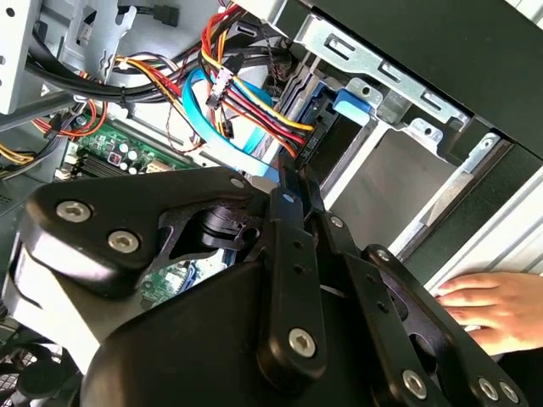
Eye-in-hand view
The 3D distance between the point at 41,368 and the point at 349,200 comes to 333 millimeters.
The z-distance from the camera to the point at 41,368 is 317 millimeters.
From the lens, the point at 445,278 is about 396 millimeters away.
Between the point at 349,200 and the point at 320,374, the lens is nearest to the point at 320,374.
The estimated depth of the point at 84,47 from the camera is 232 millimeters.
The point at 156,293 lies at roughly 387 millimeters from the camera.
